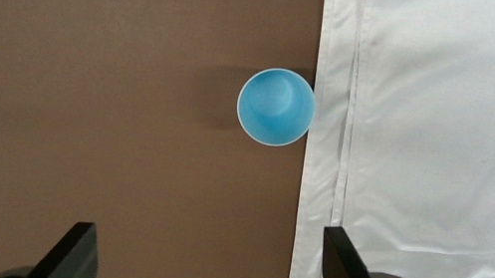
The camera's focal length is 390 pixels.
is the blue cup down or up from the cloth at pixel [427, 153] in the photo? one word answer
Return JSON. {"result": "up"}
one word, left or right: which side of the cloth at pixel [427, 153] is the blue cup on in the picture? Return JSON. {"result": "left"}
